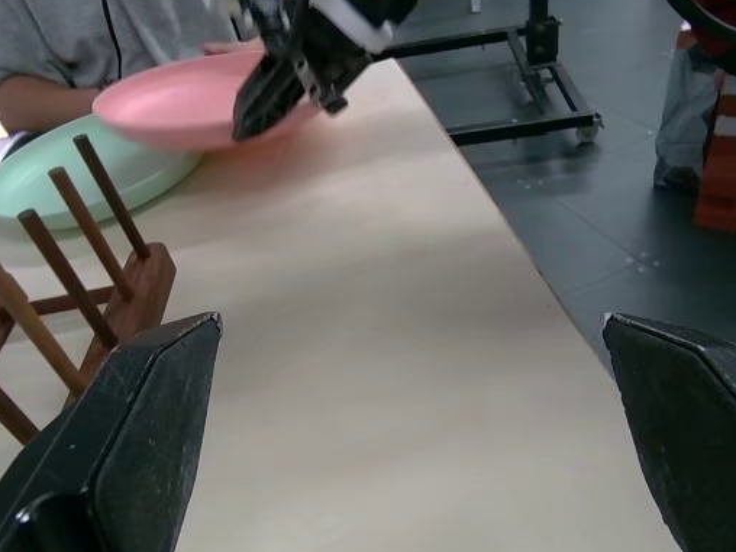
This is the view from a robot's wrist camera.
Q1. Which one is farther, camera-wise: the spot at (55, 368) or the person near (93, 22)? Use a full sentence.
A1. Of the spot at (55, 368) and the person near (93, 22), the one farther from the camera is the person near (93, 22).

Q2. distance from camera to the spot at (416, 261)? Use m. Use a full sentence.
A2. From where the picture was taken, the spot at (416, 261) is about 0.326 meters away.

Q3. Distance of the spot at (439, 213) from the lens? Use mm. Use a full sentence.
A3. Along the camera's viewing axis, the spot at (439, 213) is 358 millimeters out.

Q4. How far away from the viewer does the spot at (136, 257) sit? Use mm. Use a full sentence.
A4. The estimated depth of the spot at (136, 257) from the camera is 353 millimeters.

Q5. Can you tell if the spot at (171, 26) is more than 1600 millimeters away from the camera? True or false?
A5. False.

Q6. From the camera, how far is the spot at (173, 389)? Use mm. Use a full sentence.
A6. Along the camera's viewing axis, the spot at (173, 389) is 77 millimeters out.

